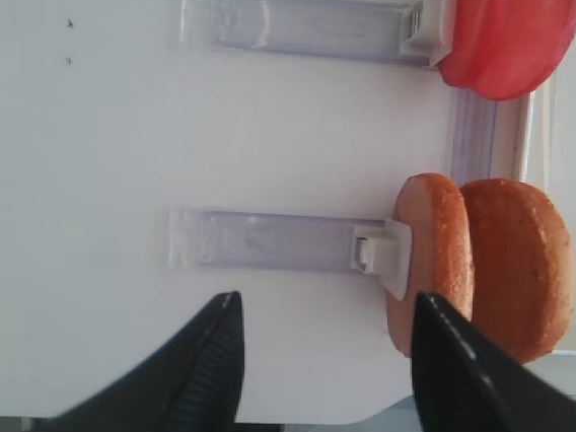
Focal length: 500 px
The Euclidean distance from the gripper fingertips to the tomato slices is 18 cm.
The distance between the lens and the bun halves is 24 cm.
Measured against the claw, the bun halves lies right.
